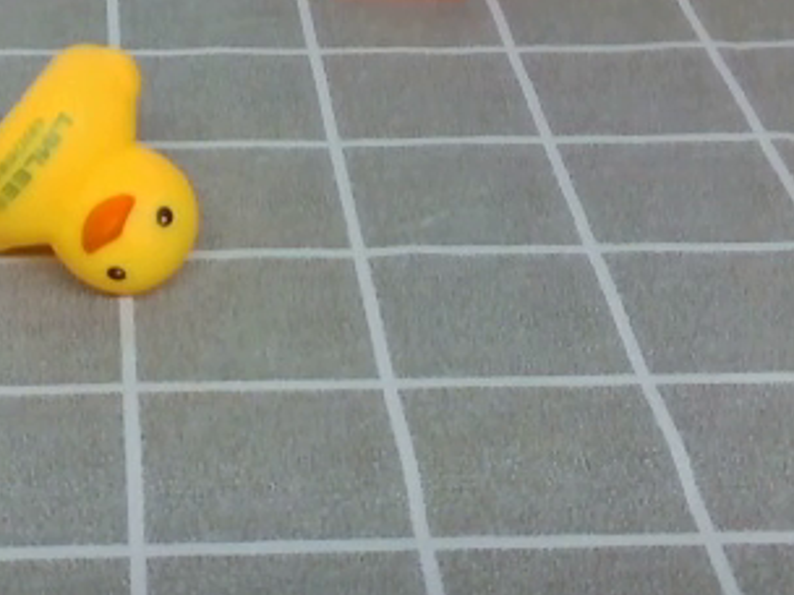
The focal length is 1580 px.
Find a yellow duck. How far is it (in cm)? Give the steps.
Location: (63, 181)
Edge pixels: (9, 114), (184, 260)
Size in pixels = sqrt((184 - 9)**2 + (260 - 114)**2) = 228 px
Real size ~ 4.5 cm
Depth = focal length * real size / size in pixels = 1580 * 4.5 / 228 = 31.2 cm
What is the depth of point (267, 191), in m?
0.346
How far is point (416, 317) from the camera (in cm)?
31.5
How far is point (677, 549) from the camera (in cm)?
27.2
